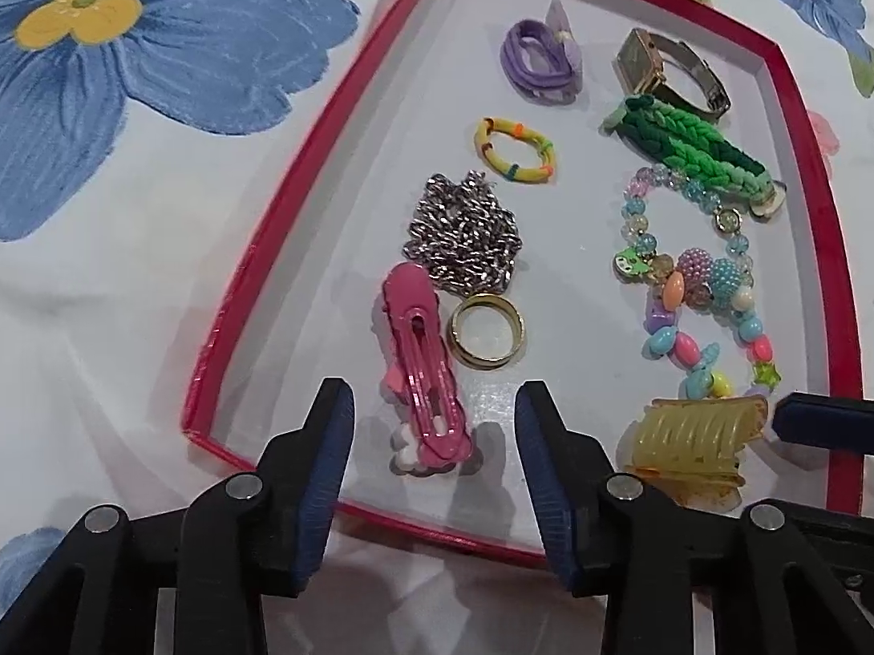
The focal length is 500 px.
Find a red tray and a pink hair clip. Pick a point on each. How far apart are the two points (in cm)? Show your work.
Red tray: at (313, 190), depth ≈ 15.8 cm
Pink hair clip: at (422, 362), depth ≈ 13.9 cm
Gap across the image ≈ 6.4 cm
Depth gap = 15.8 - 13.9 = 1.9 cm
Straight-line distance = √(gap across the image² + depth gap²) = √(6.4² + 1.9²) = 6.7 cm
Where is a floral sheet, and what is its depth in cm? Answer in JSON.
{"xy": [14, 302], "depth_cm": 11.7}
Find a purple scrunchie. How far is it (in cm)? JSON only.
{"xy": [539, 58], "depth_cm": 21.1}
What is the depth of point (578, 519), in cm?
7.3
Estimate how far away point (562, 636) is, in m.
0.111
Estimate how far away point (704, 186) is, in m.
0.194
